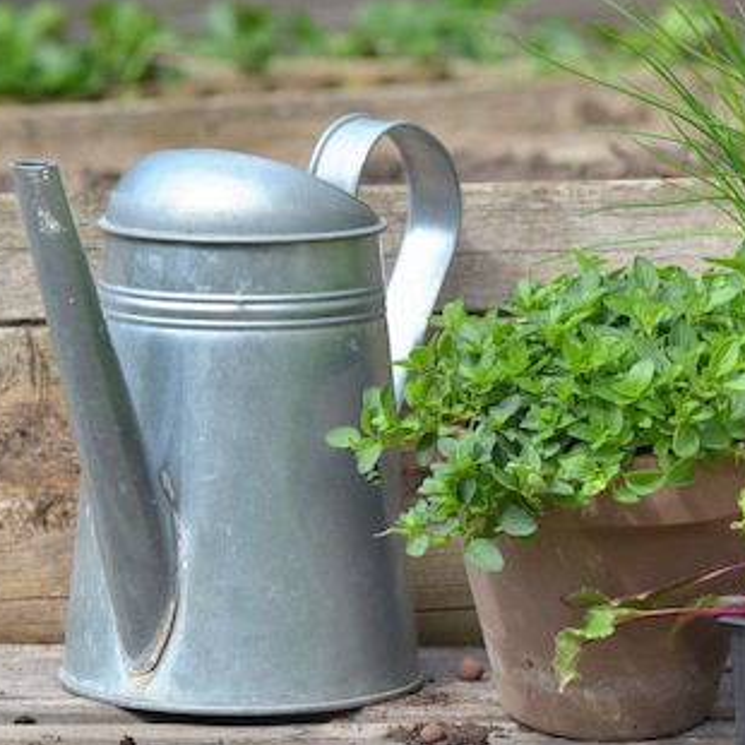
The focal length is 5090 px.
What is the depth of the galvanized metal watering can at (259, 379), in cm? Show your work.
Endpoints: (237, 152), (237, 719)
Physical size ≈ 28.4 cm
Apparent size = 719 - 152 = 567 px
Distance from the camera = focal length * physical size / apparent size = 5090 * 28.4 / 567 = 254.9 cm
